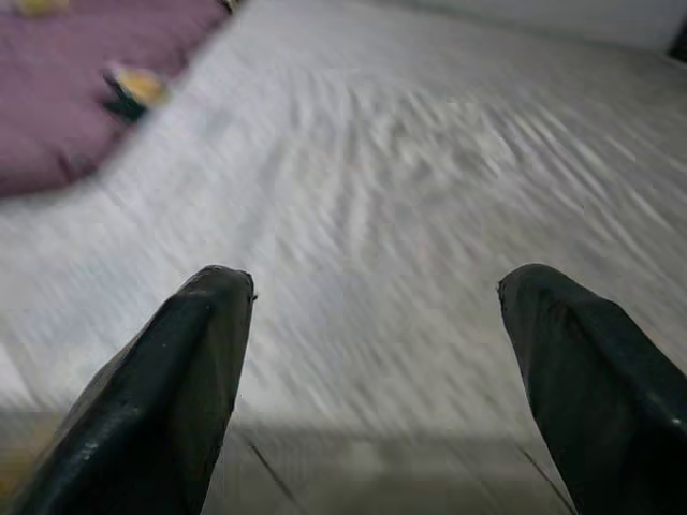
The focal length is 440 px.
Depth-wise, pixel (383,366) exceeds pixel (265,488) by 1.6 inches.
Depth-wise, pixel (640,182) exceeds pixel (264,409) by 12.8 inches.
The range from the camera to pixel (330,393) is 9.4 inches.
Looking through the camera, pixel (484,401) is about 9.9 inches away.
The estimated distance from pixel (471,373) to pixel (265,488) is 5.3 inches.
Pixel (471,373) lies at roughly 10.4 inches from the camera.
